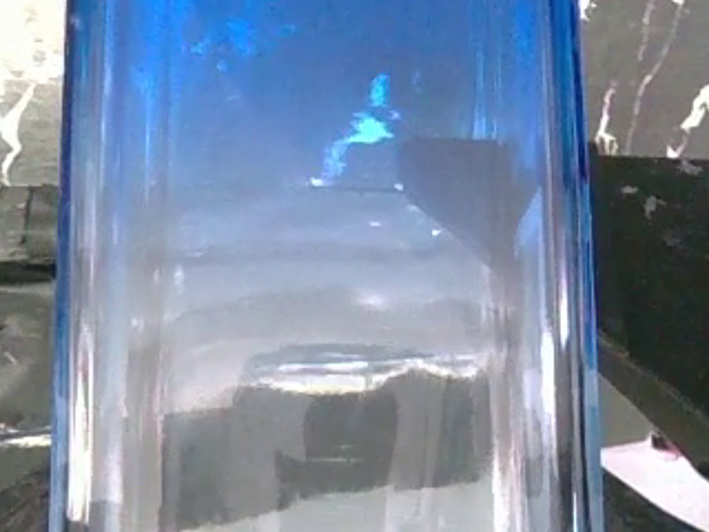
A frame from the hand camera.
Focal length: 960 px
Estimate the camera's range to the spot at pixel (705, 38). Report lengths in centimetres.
around 44.9 centimetres

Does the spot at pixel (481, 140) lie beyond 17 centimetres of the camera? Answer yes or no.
no

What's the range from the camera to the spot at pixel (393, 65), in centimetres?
around 10.4 centimetres

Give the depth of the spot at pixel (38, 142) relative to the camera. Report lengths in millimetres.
around 295 millimetres

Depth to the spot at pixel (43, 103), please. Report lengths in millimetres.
around 290 millimetres

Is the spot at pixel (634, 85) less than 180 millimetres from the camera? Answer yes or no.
no

